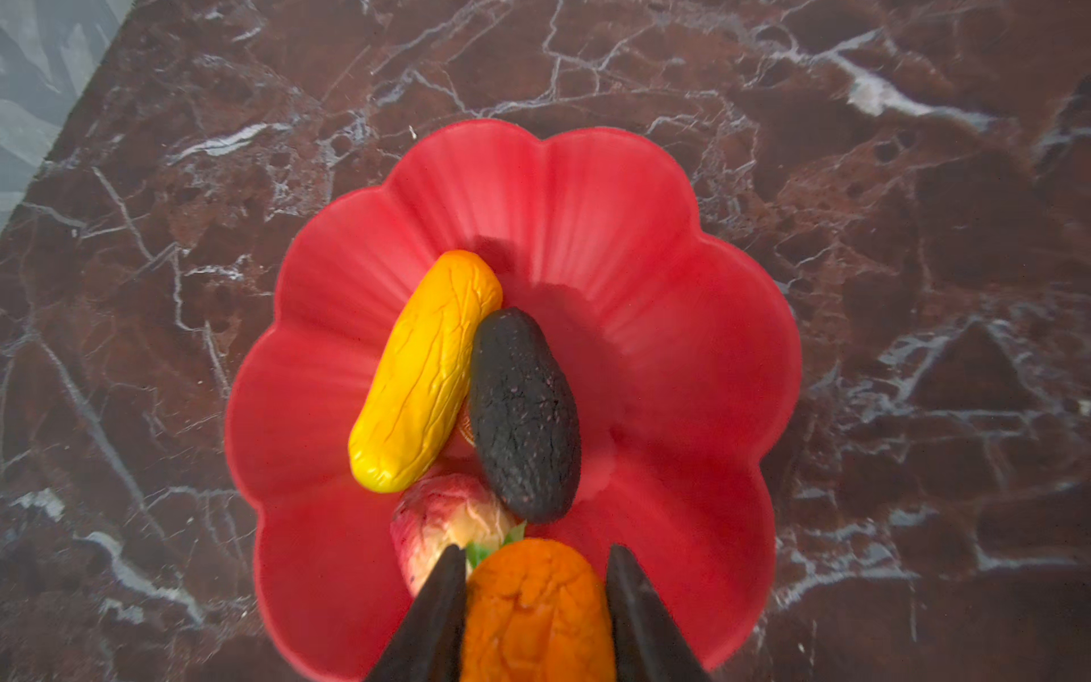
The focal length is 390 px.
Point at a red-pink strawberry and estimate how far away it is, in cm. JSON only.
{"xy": [441, 518], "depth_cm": 15.8}
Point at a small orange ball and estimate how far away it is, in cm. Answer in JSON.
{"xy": [535, 609], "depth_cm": 7.5}
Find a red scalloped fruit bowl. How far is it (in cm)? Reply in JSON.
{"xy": [589, 206], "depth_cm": 19.6}
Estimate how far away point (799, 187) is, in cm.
20.8
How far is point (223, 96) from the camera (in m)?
0.34
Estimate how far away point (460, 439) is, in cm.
21.0
